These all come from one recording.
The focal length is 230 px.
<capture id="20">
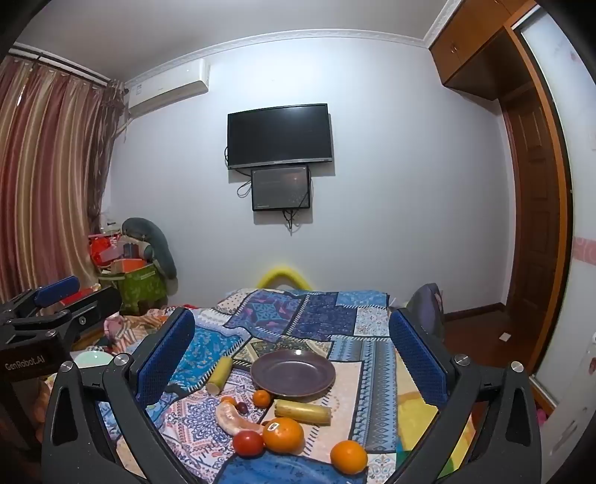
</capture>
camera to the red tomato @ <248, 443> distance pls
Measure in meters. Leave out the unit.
0.25
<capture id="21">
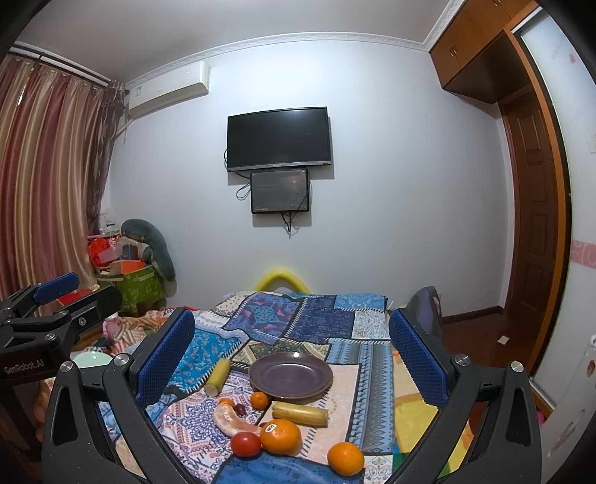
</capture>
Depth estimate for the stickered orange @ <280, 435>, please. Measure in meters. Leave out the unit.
0.26
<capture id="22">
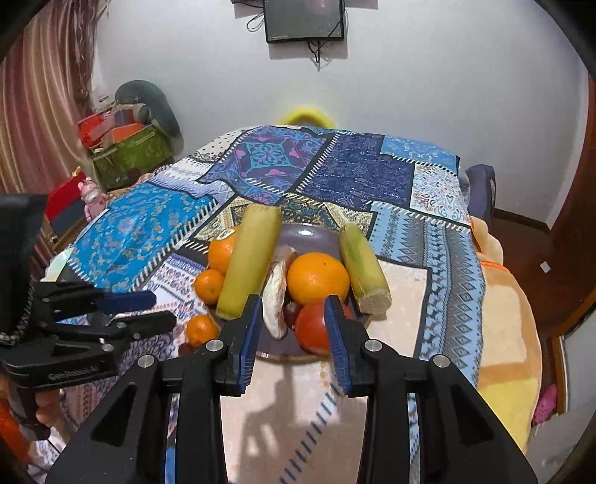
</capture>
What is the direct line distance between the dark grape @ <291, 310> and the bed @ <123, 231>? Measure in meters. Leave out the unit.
0.31
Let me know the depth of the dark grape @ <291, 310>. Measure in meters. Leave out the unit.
0.21
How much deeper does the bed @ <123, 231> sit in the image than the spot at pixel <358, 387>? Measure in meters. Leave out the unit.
0.25
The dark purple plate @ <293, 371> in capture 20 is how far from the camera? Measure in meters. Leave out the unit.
0.49
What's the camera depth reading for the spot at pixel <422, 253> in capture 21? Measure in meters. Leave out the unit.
1.51
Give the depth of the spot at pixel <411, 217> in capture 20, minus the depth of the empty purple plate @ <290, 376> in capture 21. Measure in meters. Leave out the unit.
1.00
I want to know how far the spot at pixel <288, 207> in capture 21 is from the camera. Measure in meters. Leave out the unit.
1.50
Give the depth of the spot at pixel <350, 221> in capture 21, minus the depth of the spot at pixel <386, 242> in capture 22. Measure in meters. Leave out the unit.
1.23
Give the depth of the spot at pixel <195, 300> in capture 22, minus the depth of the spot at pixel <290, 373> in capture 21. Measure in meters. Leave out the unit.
-0.24
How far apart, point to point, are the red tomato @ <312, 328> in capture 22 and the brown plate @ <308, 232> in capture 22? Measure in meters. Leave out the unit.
0.17
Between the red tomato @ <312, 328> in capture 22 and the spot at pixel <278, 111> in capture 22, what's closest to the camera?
red tomato @ <312, 328> in capture 22
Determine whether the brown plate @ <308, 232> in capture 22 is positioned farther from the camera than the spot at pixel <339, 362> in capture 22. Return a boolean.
True
